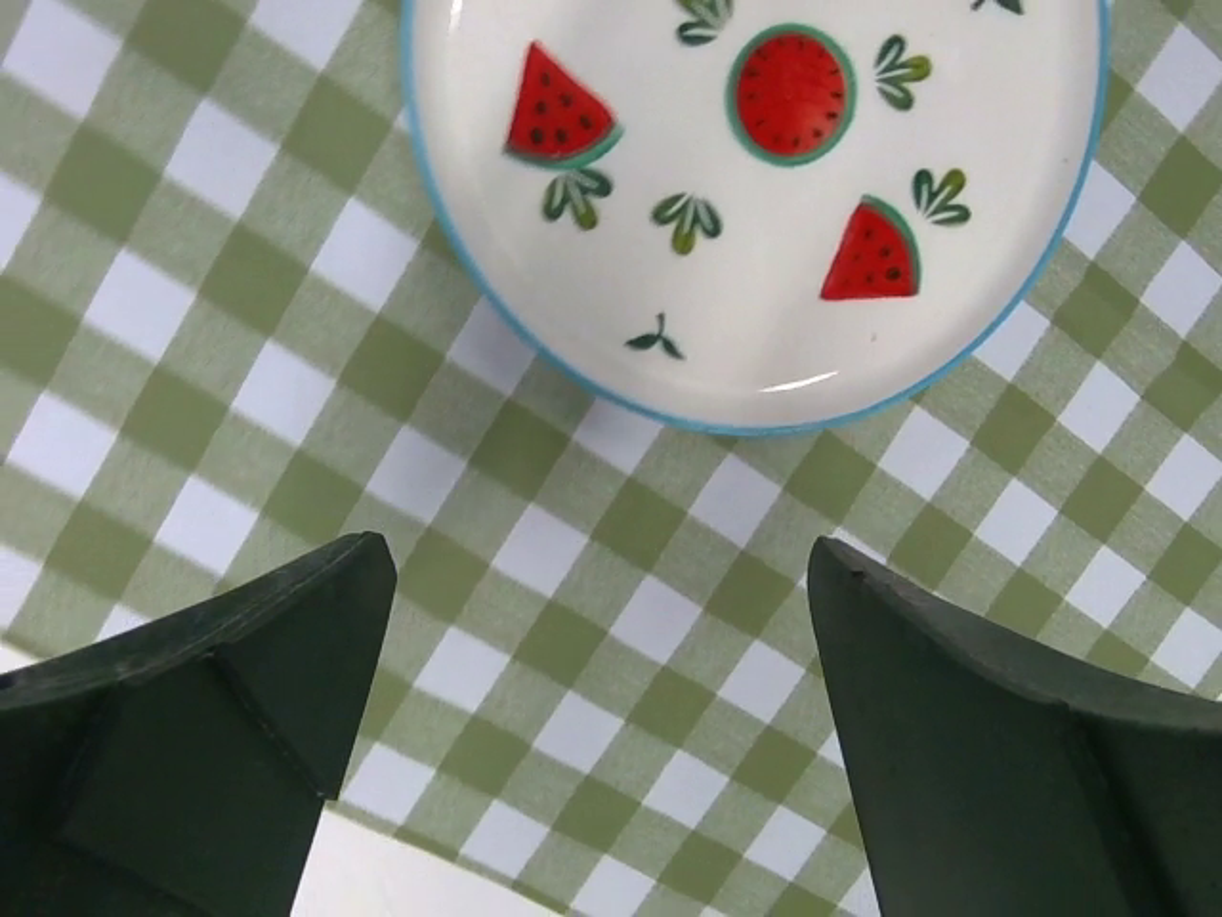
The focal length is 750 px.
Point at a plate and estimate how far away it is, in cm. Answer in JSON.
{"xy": [757, 214], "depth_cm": 23.0}
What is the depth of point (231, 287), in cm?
22.2
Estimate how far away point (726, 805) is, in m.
0.280
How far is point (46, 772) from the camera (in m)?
0.062
